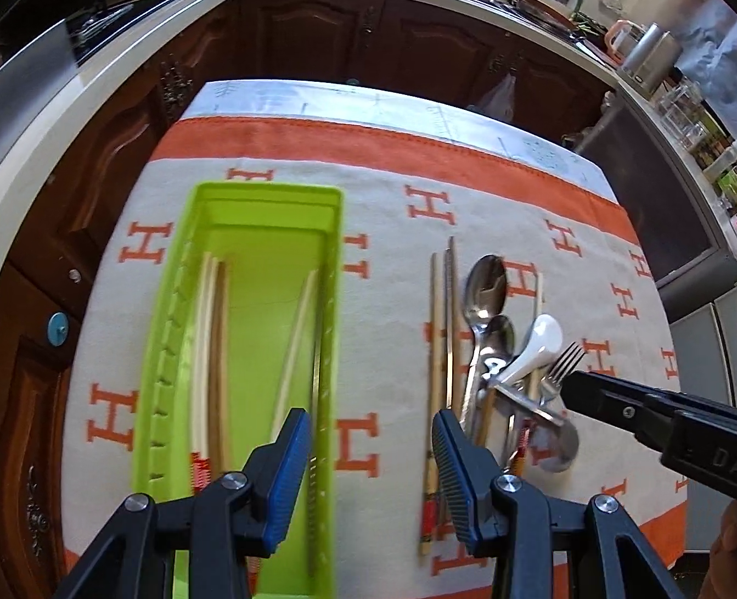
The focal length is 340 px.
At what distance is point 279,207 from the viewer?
25.3 centimetres

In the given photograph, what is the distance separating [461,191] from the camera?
1.108 ft

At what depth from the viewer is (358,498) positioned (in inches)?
7.67

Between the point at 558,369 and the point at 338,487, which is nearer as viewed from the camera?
the point at 338,487

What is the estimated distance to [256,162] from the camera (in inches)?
11.95

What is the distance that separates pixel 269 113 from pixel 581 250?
406mm

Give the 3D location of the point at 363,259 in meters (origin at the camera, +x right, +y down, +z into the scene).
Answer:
(-0.004, -0.032, 0.275)

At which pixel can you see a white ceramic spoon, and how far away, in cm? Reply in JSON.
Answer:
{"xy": [542, 335], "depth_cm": 25.9}

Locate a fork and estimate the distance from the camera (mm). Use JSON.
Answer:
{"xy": [567, 359], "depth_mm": 259}

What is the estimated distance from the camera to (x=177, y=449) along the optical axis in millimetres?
181

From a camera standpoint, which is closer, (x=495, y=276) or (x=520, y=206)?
(x=495, y=276)

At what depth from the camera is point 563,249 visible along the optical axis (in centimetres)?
33.8

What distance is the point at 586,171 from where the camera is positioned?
455mm

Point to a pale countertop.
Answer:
(1, 192)

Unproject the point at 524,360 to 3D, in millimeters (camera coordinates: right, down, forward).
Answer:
(126, 47, 249)

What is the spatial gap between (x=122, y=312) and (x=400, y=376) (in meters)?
0.22

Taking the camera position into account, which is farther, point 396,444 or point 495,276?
point 495,276

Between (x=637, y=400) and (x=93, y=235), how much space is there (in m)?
0.52

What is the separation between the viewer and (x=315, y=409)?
212 mm

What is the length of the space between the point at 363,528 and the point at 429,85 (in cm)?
101.5

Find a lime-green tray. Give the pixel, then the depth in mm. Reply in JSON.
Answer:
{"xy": [270, 193], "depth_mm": 241}
